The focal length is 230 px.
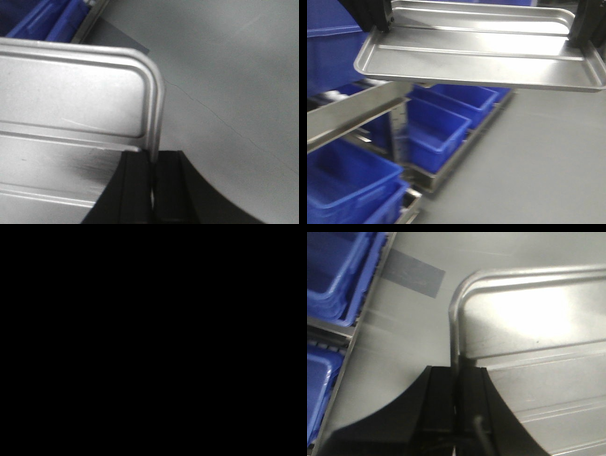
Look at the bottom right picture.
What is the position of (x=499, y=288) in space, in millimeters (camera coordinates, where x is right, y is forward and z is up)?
(28, 135, 26)

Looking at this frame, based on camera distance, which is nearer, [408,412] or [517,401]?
[408,412]

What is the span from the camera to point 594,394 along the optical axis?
0.168 metres

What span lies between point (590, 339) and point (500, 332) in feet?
0.203

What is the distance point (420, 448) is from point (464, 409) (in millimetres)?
19

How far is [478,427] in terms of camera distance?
0.231 feet

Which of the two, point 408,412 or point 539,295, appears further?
point 539,295

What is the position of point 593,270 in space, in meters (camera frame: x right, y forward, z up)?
(0.087, 0.141, 0.039)

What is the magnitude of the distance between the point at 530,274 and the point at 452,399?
3.46 inches

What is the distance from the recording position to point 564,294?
14.4 centimetres

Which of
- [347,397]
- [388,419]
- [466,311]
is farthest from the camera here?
[347,397]

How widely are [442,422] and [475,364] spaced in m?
0.057

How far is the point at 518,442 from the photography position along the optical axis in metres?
0.061

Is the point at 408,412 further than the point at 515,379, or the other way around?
the point at 515,379

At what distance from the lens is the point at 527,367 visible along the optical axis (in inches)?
6.03

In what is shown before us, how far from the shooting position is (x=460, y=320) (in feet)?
0.432

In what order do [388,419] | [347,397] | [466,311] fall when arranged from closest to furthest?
[388,419] < [466,311] < [347,397]

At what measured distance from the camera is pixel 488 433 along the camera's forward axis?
0.221ft

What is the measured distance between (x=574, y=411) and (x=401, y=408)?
14.5cm

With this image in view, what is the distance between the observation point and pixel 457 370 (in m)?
0.108

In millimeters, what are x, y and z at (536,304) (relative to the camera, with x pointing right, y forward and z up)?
(53, 142, 18)

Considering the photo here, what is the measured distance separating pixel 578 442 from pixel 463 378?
144mm

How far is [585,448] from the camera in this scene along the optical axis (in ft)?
0.593
